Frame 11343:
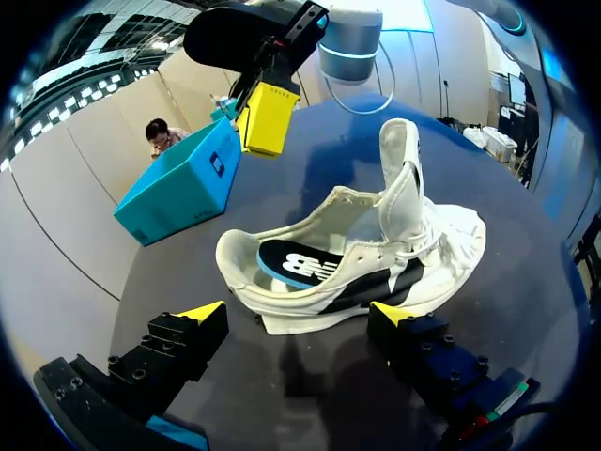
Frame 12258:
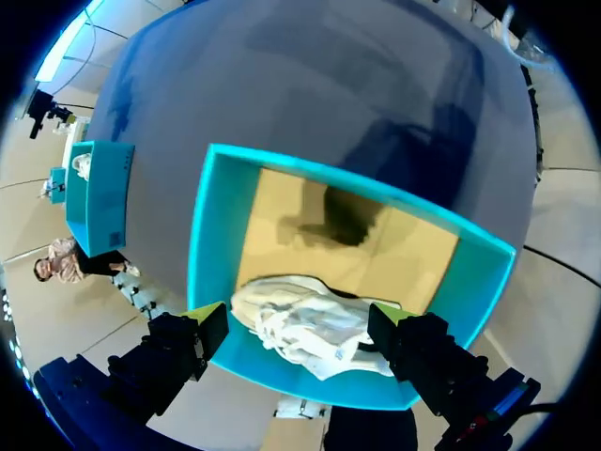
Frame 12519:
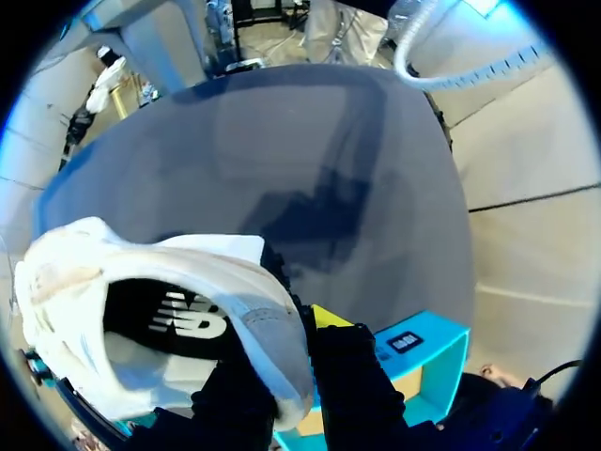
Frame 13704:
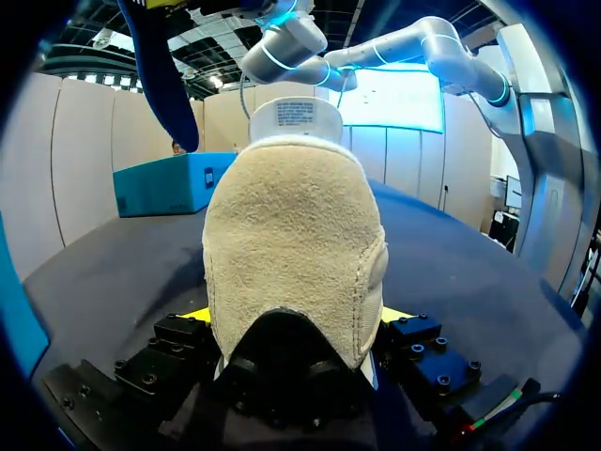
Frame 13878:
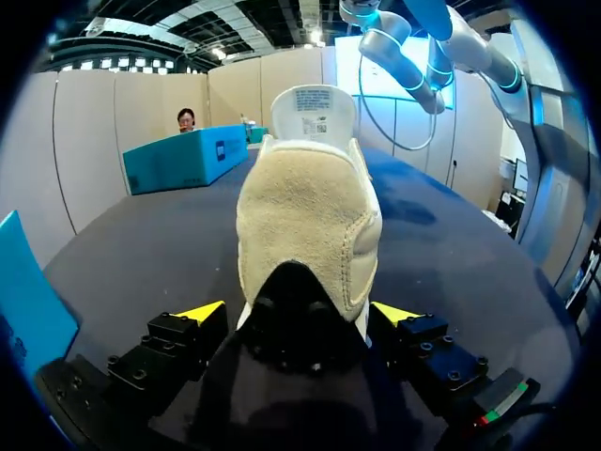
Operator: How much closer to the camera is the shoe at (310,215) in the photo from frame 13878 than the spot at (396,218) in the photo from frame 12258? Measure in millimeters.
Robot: 215 mm
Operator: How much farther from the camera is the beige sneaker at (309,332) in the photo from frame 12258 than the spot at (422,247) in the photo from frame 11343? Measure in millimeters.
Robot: 99 mm
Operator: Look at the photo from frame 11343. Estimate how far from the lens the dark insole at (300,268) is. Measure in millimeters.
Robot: 162 mm
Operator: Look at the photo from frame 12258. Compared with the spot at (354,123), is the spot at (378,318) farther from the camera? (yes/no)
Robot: no
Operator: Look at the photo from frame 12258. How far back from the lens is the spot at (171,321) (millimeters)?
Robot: 70 mm
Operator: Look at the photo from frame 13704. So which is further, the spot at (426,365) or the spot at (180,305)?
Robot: the spot at (180,305)
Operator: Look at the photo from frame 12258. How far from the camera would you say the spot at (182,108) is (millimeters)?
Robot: 322 mm
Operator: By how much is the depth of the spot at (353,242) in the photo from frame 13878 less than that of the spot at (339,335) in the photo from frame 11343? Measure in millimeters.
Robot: 117 mm
